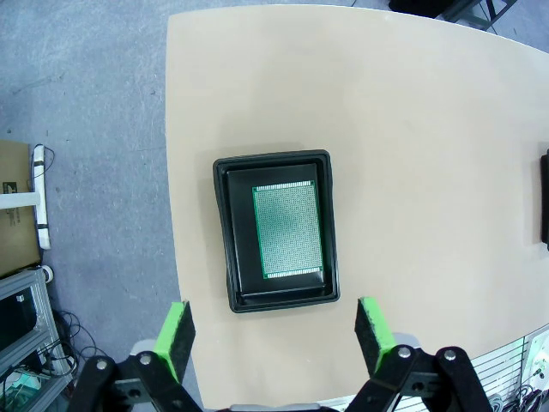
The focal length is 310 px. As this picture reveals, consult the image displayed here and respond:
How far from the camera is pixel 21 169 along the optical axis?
3.582 feet

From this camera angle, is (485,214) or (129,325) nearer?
(485,214)

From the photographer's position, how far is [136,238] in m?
1.254

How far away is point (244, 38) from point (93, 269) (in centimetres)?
129.5

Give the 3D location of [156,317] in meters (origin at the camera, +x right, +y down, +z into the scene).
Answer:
(-0.547, 0.493, 1.290)

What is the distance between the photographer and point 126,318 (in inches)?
50.37

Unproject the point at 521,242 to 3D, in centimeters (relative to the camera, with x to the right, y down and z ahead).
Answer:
(44.5, 6.0, 43.3)

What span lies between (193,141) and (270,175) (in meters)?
0.109

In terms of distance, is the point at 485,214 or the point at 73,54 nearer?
the point at 485,214

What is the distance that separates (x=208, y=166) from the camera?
1.258 feet

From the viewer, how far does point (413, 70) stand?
1.295 ft

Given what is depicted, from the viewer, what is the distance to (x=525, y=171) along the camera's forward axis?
1.390ft

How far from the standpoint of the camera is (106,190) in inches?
48.20

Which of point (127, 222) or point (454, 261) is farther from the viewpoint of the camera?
point (127, 222)

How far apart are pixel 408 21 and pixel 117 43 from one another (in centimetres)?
131.0

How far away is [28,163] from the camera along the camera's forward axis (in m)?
1.150

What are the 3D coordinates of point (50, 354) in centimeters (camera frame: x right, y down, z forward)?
(-108.7, 69.6, 108.6)

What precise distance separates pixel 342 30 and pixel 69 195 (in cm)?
135.2

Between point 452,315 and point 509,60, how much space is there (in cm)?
47.5

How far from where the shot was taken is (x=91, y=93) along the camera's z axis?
46.17 inches

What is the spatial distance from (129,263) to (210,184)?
1.078m
